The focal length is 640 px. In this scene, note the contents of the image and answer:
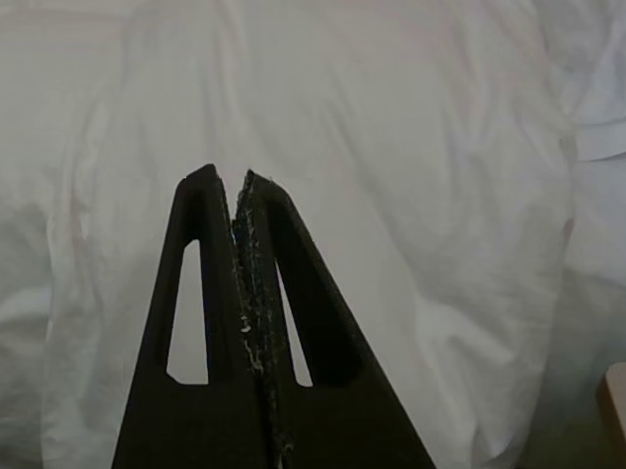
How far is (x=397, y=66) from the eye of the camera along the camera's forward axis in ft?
1.658

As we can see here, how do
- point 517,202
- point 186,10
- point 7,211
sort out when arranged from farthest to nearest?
point 186,10
point 7,211
point 517,202

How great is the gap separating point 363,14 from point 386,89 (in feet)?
0.394

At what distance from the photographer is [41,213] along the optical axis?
489 mm

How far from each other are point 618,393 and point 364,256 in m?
0.184

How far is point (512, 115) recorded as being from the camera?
0.470 m

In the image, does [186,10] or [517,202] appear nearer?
[517,202]

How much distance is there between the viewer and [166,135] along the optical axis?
0.481 m

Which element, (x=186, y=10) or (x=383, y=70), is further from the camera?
(x=186, y=10)

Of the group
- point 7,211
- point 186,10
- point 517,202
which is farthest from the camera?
point 186,10

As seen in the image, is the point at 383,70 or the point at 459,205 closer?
the point at 459,205

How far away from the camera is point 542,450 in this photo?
569 mm

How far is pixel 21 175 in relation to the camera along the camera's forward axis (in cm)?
49.5

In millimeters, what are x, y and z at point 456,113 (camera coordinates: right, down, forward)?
(98, -86, 475)

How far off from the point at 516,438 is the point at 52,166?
0.401 meters

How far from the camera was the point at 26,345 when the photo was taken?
1.676ft

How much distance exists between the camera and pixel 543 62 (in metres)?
0.548

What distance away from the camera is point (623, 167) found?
1.730 ft

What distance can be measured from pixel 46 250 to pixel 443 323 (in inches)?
12.09

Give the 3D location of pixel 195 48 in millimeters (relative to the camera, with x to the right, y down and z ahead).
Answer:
(-101, -160, 534)

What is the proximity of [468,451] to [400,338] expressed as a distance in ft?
0.267

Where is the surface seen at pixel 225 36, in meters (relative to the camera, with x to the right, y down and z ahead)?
(-0.077, -0.172, 0.545)

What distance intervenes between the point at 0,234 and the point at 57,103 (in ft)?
0.413
